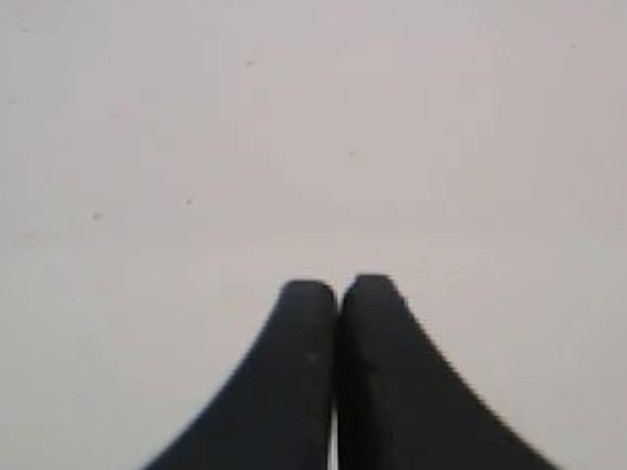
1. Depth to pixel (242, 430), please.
8.2 cm
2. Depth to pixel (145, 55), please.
58.8 cm
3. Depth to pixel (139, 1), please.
65.4 cm
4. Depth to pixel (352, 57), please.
56.8 cm
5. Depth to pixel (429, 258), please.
42.0 cm
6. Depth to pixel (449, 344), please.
37.9 cm
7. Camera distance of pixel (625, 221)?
43.0 cm
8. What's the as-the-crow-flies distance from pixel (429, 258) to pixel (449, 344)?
5.1 cm
